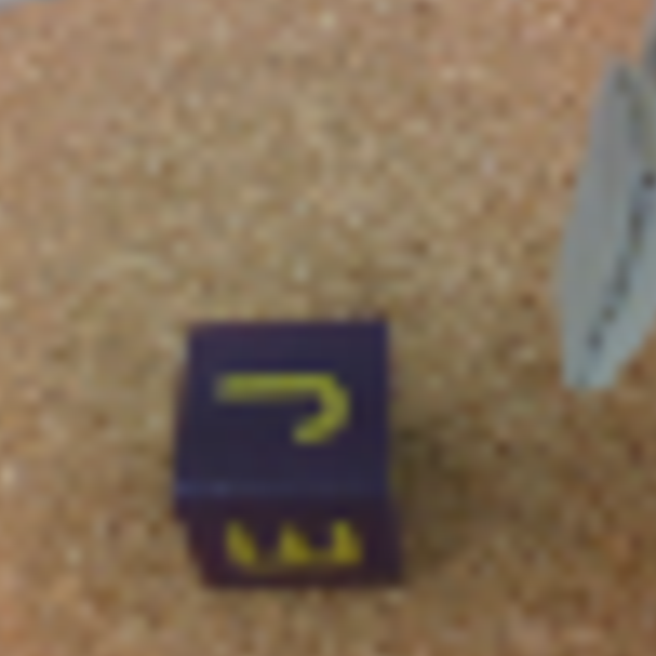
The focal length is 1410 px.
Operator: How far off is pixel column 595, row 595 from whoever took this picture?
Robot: 24.4 cm.
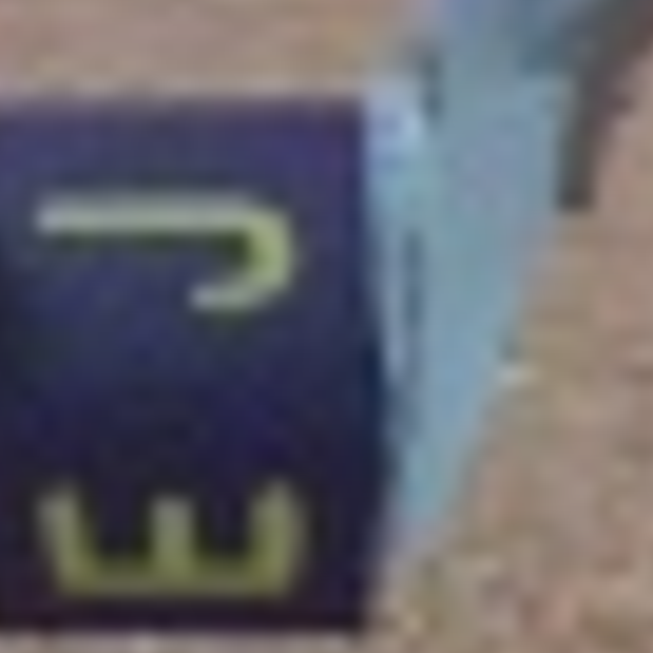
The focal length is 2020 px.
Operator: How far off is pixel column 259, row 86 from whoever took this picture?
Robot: 30.4 cm.
